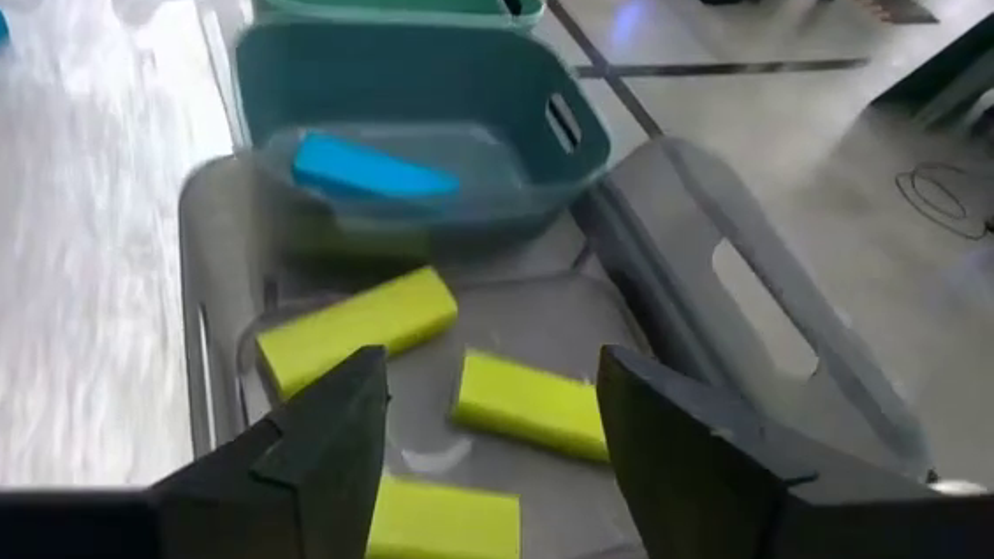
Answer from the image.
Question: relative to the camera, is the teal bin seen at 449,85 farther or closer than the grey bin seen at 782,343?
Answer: farther

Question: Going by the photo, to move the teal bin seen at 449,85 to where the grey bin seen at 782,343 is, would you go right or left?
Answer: right

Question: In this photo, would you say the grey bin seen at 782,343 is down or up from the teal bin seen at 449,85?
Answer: down

